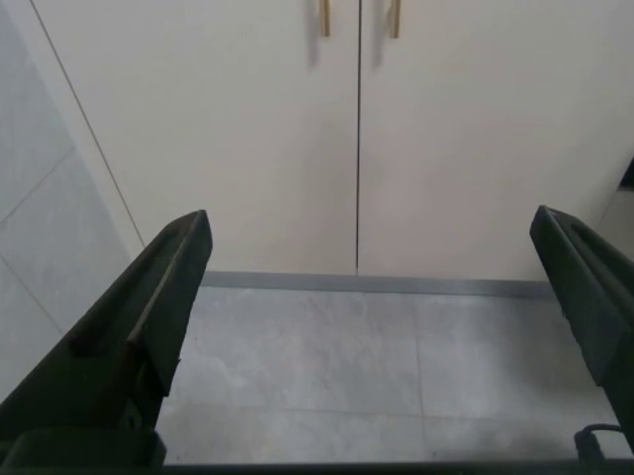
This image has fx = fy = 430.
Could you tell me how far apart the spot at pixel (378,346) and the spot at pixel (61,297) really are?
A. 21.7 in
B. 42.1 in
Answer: A
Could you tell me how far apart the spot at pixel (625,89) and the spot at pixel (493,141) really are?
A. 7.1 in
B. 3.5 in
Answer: A
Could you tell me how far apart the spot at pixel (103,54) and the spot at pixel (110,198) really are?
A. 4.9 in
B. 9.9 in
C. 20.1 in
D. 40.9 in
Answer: B
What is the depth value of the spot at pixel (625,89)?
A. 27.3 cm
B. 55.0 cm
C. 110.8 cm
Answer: B
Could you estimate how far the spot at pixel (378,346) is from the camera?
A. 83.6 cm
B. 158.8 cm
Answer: A
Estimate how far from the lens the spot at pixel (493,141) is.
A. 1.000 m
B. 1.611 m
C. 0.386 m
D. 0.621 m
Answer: D
